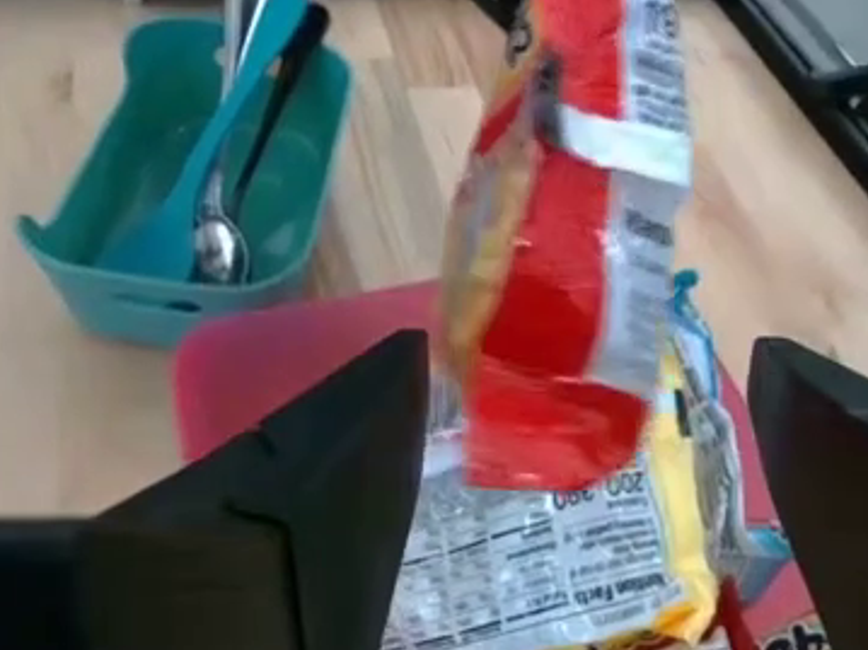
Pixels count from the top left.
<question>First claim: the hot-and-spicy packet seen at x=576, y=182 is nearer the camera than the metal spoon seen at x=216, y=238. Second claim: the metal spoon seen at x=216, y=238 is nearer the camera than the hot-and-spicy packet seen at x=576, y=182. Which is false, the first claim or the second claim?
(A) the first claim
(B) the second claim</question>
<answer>B</answer>
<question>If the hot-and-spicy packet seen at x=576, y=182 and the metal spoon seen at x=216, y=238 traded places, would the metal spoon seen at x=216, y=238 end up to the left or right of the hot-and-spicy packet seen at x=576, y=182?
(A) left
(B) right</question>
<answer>B</answer>
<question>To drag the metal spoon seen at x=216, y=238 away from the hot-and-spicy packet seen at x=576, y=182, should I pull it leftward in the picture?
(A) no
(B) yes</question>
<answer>B</answer>
